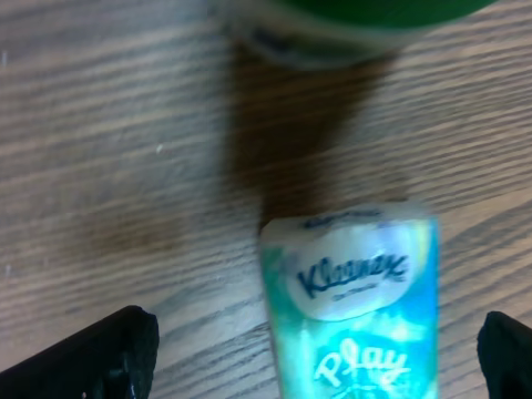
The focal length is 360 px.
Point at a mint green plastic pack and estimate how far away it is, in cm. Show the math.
Location: (351, 259)
Edges: (267, 300), (436, 300)
Size in pixels = 436 - 267 = 169 px
Real size ~ 5.0 cm
Distance from the camera = focal length * real size / size in pixels = 360 * 5.0 / 169 = 10.7 cm
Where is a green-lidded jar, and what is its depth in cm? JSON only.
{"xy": [311, 33], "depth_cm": 10.7}
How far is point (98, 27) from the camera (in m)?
0.10
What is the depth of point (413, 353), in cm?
10.8
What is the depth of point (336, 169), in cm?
11.9
